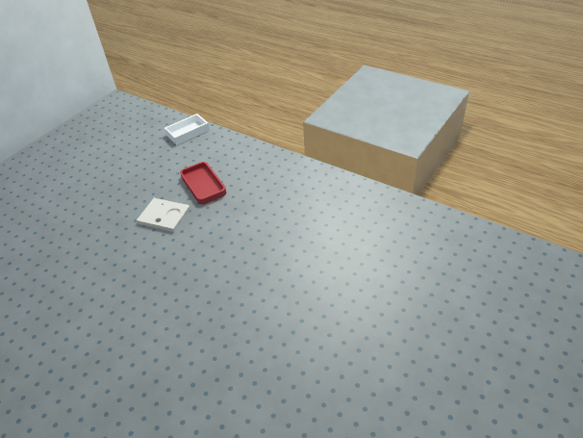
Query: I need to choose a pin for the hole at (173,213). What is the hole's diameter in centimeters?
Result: 2.9
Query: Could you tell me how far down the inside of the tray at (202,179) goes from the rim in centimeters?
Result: 1.1
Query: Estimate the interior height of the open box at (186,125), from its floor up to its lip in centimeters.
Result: 1.8
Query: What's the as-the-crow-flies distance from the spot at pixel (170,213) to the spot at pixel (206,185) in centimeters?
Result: 10.7
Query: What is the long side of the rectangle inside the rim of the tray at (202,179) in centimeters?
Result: 11.0
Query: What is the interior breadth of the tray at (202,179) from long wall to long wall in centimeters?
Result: 5.7
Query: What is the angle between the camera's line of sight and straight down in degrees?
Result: 46
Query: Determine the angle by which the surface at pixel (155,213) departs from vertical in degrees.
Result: 89
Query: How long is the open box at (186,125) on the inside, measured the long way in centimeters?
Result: 8.6
